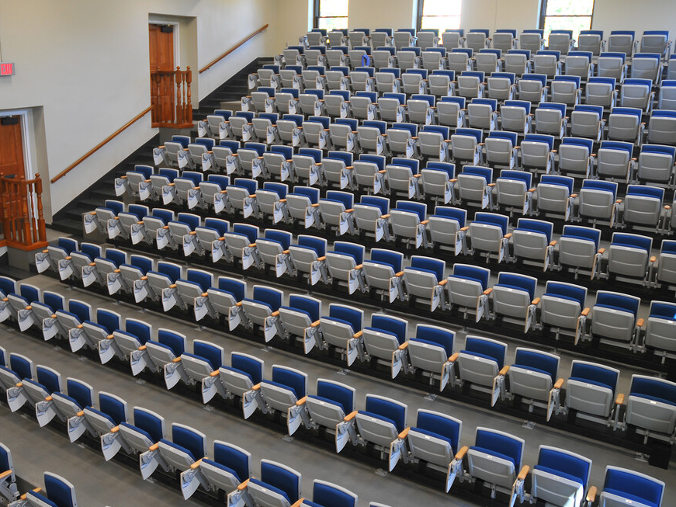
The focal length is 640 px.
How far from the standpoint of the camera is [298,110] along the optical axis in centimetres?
903

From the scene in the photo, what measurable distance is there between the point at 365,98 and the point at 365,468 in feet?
17.4

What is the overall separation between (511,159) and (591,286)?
182 cm

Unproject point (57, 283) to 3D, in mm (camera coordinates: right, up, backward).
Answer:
(-3112, -335, -7016)

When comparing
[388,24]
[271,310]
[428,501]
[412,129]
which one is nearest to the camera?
[428,501]

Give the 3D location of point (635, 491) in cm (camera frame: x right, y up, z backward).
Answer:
(156, -126, -344)

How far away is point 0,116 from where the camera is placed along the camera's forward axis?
24.9 feet

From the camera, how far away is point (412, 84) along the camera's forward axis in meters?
8.69

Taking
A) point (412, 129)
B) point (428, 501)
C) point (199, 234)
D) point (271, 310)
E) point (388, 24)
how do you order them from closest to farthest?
point (428, 501)
point (271, 310)
point (199, 234)
point (412, 129)
point (388, 24)

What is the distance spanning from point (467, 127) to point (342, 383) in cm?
422

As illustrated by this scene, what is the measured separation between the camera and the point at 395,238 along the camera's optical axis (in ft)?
20.6

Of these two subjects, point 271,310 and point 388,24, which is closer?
point 271,310

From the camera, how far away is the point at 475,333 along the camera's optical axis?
5.33 m

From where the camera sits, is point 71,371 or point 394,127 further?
point 394,127

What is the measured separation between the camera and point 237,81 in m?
11.1

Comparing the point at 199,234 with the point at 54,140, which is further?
the point at 54,140

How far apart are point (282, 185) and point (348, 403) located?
3245 millimetres

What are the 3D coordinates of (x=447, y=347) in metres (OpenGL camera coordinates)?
(0.80, -0.68, -4.71)

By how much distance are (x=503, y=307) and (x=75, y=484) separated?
11.0ft

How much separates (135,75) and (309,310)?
5.52 m

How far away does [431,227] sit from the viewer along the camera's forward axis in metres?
5.88

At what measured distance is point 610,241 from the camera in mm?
6119

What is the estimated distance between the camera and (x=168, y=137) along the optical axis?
9.51 m
